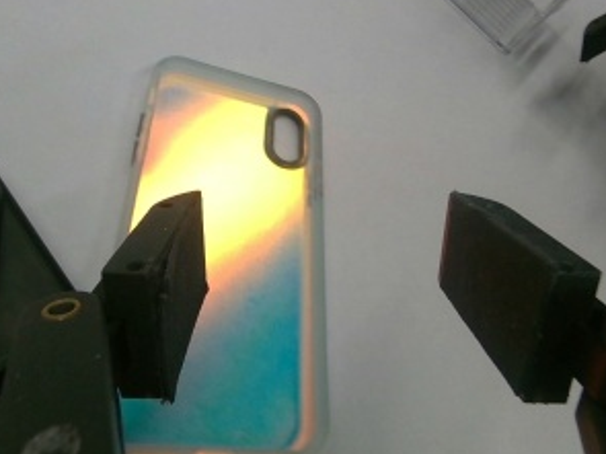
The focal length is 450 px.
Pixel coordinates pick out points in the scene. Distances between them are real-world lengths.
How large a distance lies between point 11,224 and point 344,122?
0.494ft

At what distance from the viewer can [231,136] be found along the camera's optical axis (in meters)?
0.188

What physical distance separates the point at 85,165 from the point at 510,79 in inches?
10.87

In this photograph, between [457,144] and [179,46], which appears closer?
[179,46]

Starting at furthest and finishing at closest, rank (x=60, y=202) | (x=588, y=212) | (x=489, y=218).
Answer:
(x=588, y=212) > (x=60, y=202) > (x=489, y=218)

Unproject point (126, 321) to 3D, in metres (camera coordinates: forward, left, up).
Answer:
(0.073, 0.029, -0.016)

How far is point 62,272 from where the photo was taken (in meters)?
0.130

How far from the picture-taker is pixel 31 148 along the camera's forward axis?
149 millimetres

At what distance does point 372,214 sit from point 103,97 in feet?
0.403

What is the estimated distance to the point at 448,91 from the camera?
0.270m

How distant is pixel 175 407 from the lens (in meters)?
0.136

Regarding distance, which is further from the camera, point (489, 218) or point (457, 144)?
point (457, 144)

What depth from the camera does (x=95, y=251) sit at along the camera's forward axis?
14.4 cm

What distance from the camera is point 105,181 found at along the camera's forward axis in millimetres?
156

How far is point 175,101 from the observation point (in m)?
0.183

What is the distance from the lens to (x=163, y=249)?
78mm

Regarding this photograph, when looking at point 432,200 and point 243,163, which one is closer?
point 243,163

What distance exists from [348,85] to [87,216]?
0.147 meters

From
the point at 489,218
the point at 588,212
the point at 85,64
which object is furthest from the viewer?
the point at 588,212

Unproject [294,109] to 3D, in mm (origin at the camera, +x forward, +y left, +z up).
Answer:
(209, 4, 55)

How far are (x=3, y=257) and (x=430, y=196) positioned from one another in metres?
0.182

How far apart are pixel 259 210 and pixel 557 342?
12.1 cm

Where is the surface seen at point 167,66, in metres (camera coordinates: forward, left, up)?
(0.189, 0.059, 0.070)
